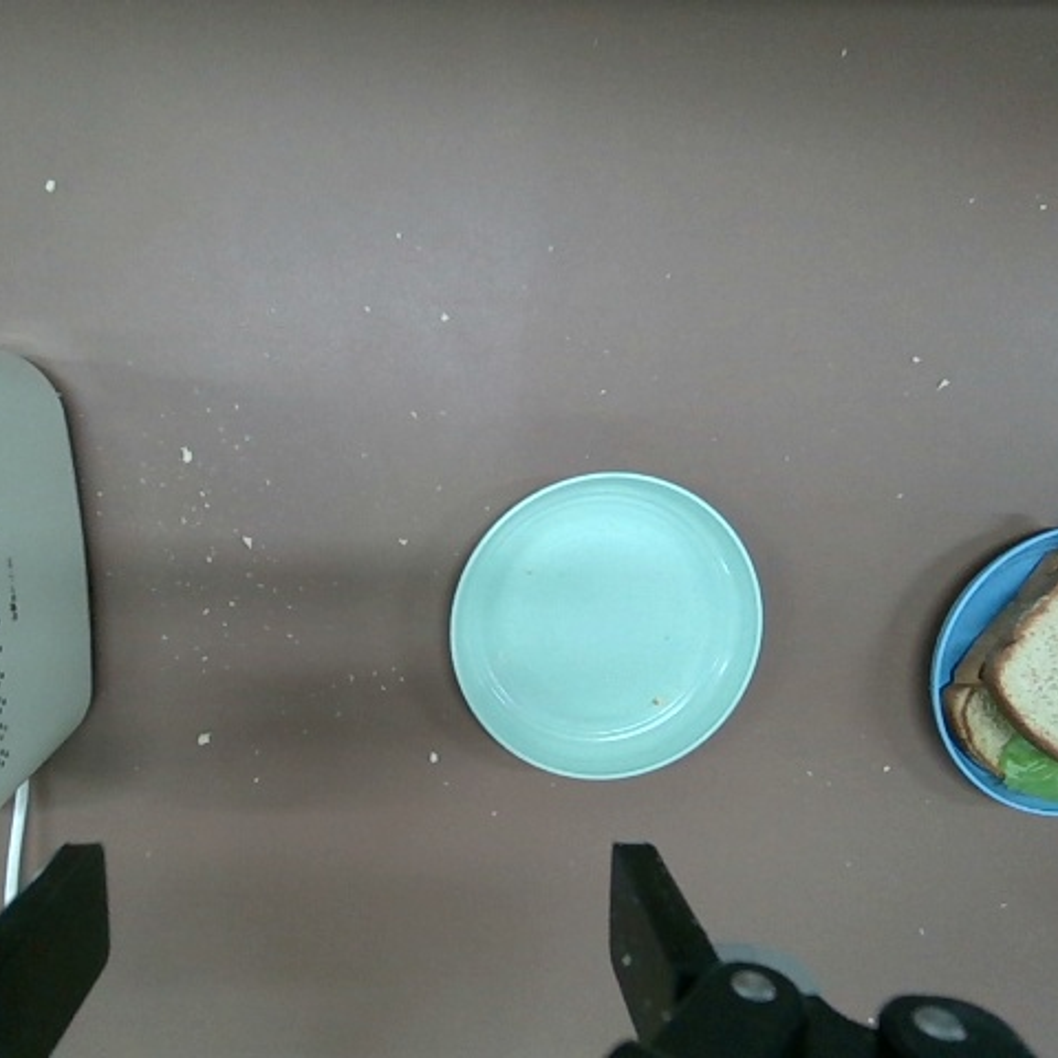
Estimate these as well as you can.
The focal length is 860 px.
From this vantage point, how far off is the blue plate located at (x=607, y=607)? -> About 21.9 inches
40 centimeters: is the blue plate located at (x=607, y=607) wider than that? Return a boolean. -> False
